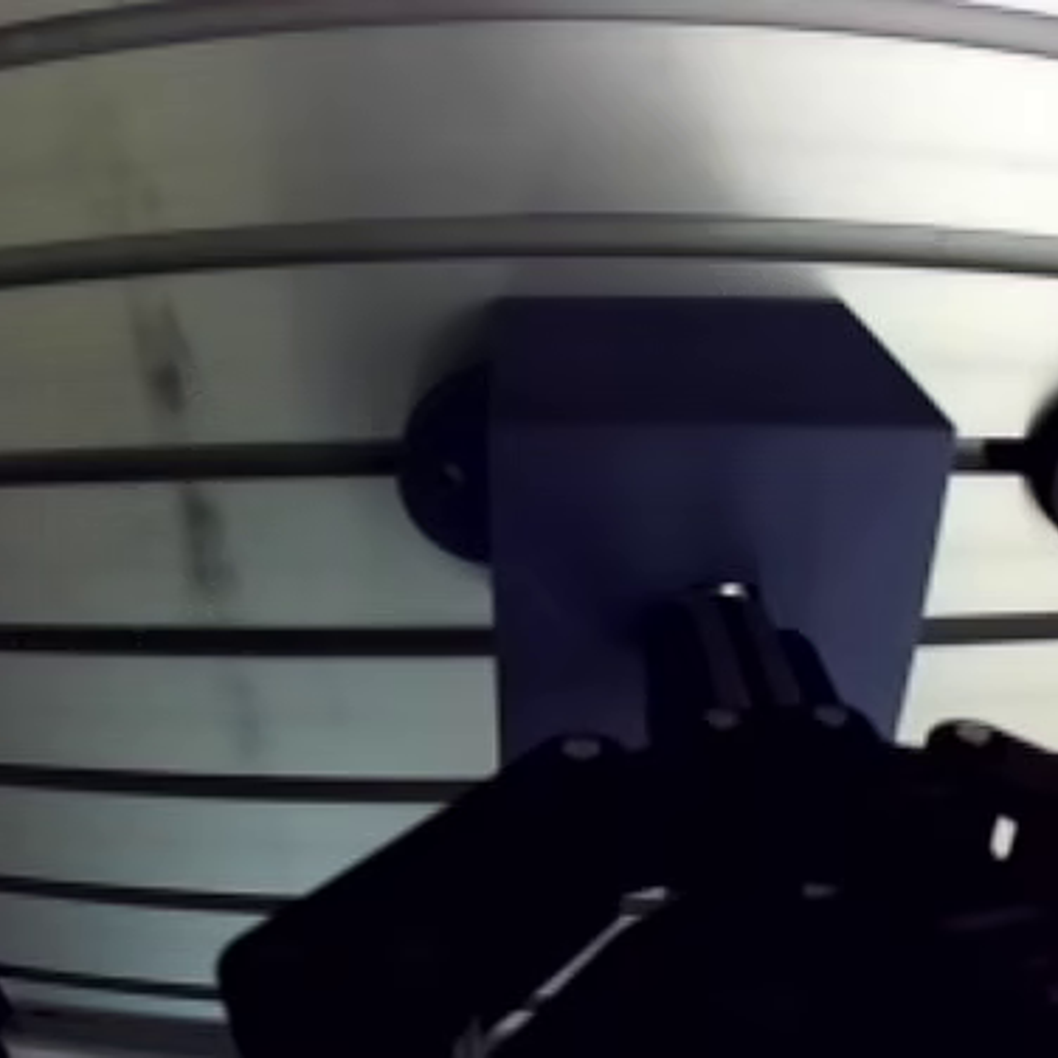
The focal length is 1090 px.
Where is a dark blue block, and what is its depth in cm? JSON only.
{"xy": [721, 445], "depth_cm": 16.4}
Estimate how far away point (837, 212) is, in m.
0.213
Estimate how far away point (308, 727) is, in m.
0.279
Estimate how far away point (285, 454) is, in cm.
24.8
